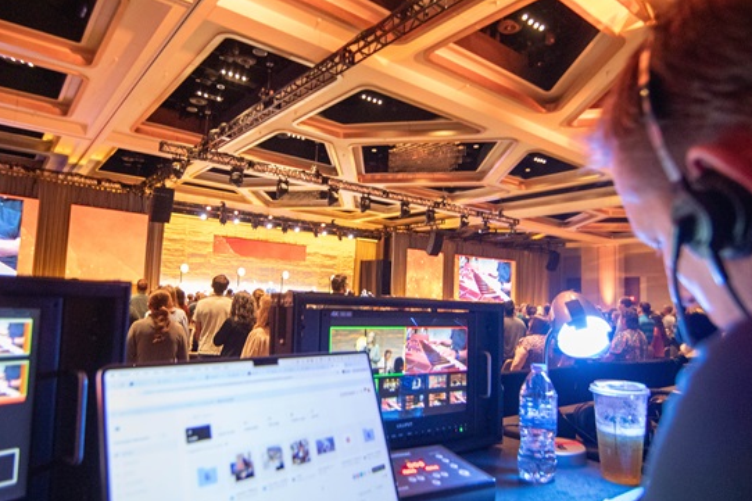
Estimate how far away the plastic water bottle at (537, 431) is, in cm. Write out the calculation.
Opposite edges: (540, 363), (535, 484)
Physical size ≈ 36.2 cm
Apparent size = sqrt((540 - 535)^2 + (484 - 363)^2) = 121 px
Focal length ≈ 470 px
Depth = focal length * physical size / apparent size = 470 * 36.2 / 121 = 140.6 cm
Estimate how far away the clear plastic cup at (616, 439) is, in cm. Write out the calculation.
Opposite edges: (621, 380), (610, 482)
Physical size ≈ 28.0 cm
Apparent size = sqrt((621 - 610)^2 + (482 - 380)^2) = 103 px
Depth = focal length * physical size / apparent size = 470 * 28.0 / 103 = 127.8 cm
